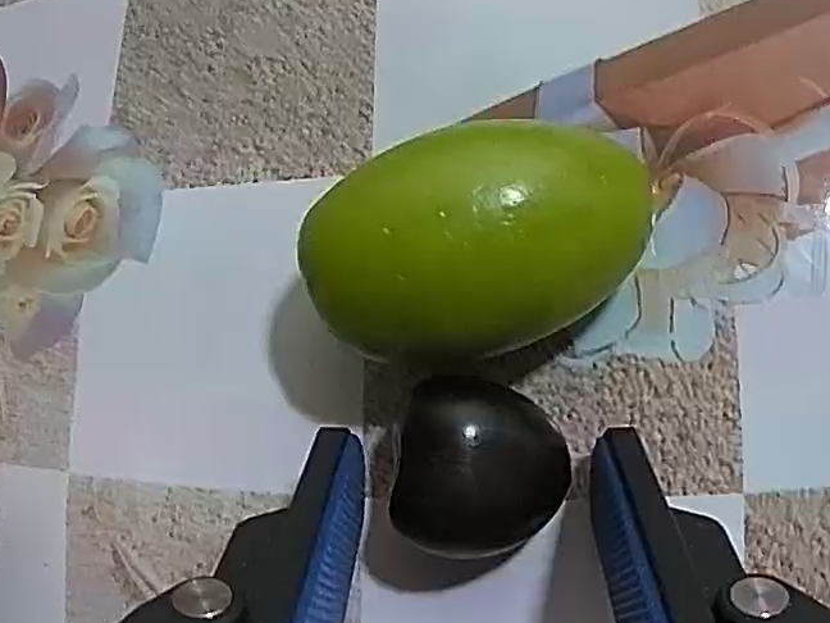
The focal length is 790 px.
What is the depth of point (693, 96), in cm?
14.4
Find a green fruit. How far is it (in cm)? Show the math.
Location: (475, 239)
Opposite edges: (307, 287), (651, 189)
Size in the image = sqrt((651 - 307)**2 + (287 - 189)**2) = 358 px
True size ~ 5.5 cm
Distance from the camera = focal length * true size / size in the image = 790 * 5.5 / 358 = 12.1 cm
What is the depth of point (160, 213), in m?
0.16
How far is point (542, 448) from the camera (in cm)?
11.6
